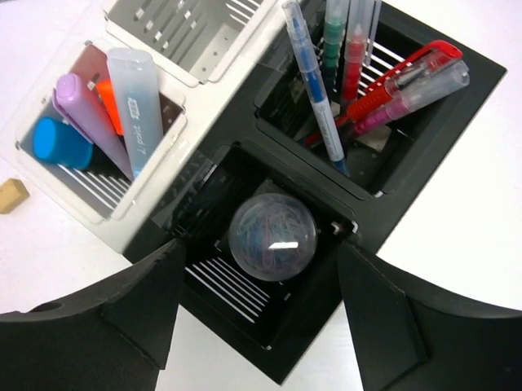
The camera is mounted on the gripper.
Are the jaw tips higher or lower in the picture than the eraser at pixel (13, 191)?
lower

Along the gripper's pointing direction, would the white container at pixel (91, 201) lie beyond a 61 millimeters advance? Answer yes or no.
no

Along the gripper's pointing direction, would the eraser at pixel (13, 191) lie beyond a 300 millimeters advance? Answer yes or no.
no

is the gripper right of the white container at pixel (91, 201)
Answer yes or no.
yes

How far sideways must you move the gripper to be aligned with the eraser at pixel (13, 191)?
left by 9.8 inches

